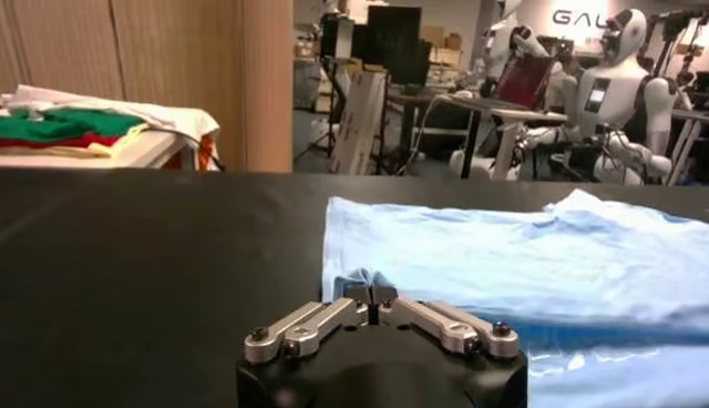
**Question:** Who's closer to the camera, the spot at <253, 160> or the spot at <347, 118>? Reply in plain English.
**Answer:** Between the spot at <253, 160> and the spot at <347, 118>, the lens is nearest to the spot at <253, 160>.

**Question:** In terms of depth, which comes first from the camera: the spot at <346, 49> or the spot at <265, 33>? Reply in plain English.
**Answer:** Out of the spot at <346, 49> and the spot at <265, 33>, closest to the camera is the spot at <265, 33>.

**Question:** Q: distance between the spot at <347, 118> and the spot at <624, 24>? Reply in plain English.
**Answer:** The vector from the spot at <347, 118> to the spot at <624, 24> has a length of 1.83 metres.

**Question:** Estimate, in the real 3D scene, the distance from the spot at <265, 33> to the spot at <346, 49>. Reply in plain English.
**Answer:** The distance from the spot at <265, 33> to the spot at <346, 49> is 1.54 metres.

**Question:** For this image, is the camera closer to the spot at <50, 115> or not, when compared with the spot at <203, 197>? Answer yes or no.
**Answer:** no

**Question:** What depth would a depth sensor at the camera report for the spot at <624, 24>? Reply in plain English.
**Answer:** The distance from the camera to the spot at <624, 24> is 1.65 metres.

